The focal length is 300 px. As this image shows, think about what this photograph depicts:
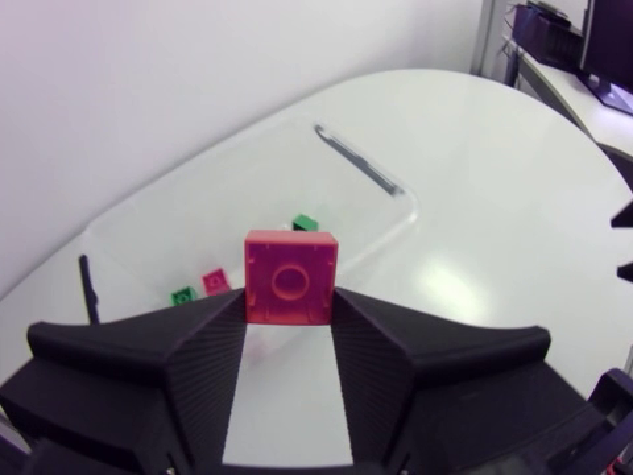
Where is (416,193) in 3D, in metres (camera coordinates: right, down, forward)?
(0.163, -0.070, 0.466)

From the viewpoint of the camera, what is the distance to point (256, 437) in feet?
0.934

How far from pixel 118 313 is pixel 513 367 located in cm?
47.4

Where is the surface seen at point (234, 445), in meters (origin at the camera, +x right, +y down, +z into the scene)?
(-0.088, 0.245, 0.278)

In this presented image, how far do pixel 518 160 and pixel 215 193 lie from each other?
574 millimetres

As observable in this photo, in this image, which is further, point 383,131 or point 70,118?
point 383,131

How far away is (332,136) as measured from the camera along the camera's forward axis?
0.301m

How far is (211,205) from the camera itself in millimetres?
319

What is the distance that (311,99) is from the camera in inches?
24.87

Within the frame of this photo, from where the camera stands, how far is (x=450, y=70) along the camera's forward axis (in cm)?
104.3

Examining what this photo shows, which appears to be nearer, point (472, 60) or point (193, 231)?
point (193, 231)

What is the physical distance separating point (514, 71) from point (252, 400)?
1538 millimetres

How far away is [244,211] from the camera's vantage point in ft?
1.172

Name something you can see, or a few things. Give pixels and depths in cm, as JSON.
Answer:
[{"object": "red brick", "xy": [290, 275], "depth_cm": 10.0}]

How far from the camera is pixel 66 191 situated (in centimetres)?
39.5

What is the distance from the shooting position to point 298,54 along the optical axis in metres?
0.557

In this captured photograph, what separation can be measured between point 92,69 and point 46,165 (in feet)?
0.602
